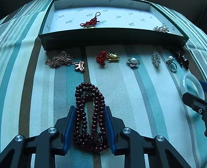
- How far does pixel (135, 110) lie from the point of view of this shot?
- ~0.137 m
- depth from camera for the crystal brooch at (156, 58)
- ~0.182 m
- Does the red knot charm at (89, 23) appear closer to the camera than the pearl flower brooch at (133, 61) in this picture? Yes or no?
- No
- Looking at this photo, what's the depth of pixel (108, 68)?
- ~0.165 m
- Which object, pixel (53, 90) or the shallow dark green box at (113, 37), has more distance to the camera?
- The shallow dark green box at (113, 37)
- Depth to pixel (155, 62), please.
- ~0.177 m
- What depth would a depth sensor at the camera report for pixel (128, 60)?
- ~0.175 m
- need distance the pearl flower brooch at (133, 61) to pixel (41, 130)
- ~0.163 m
